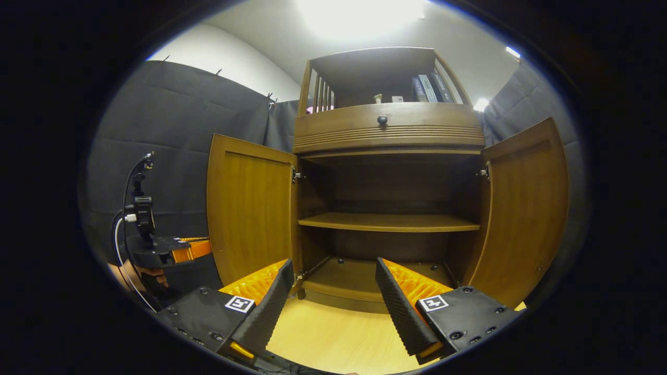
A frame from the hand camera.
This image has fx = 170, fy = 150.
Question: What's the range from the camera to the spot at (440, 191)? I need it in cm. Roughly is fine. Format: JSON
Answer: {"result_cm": 66}

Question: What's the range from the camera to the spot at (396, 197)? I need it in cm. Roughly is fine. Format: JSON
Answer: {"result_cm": 73}

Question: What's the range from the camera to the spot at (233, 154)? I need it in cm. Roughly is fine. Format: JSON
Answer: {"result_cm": 31}

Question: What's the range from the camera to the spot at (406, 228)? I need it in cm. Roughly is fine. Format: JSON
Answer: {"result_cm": 38}

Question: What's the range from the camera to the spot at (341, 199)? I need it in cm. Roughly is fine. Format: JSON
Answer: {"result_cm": 83}

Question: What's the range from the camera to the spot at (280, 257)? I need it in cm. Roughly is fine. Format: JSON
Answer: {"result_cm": 44}

